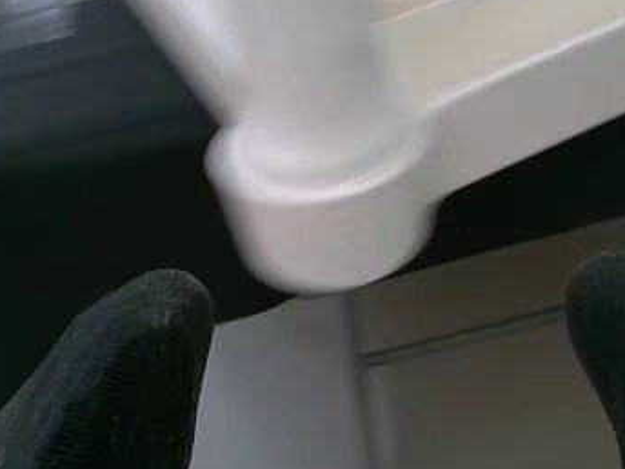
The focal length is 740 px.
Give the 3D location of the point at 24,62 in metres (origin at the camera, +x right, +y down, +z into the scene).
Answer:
(-0.127, -0.076, 0.330)

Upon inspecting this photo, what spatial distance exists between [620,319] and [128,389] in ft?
0.186

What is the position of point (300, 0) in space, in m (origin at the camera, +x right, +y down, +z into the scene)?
(-0.002, -0.048, 0.150)

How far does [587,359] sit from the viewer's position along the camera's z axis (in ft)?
0.317

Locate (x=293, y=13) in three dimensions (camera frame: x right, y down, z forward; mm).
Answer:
(-4, -46, 152)

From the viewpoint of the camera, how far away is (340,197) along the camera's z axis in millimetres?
172

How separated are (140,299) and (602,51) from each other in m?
0.157

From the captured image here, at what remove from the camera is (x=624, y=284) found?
0.297 ft

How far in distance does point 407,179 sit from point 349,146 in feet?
0.057

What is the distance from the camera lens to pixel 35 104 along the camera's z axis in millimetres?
295

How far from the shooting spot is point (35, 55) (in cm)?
33.5

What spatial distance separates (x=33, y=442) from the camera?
66 millimetres

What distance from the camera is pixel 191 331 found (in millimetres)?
95

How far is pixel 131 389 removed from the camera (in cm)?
7.7

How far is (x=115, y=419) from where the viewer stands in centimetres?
7.3
